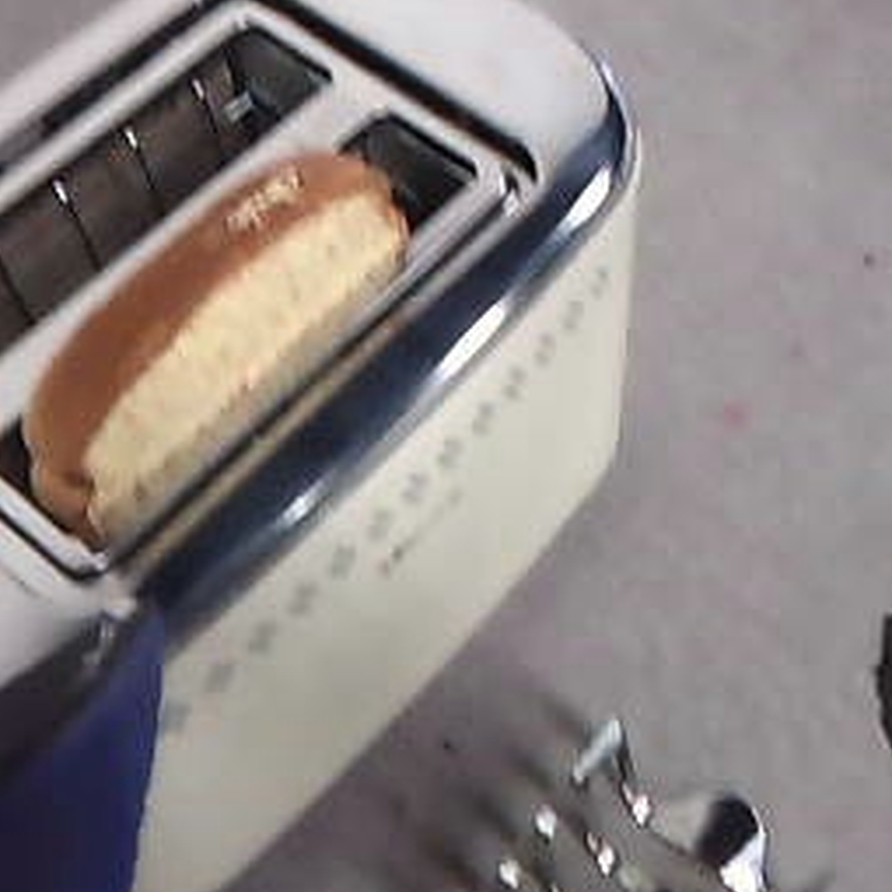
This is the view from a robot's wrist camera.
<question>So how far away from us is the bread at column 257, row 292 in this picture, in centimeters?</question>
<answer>35.5</answer>
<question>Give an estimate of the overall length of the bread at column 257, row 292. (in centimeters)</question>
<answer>10.6</answer>
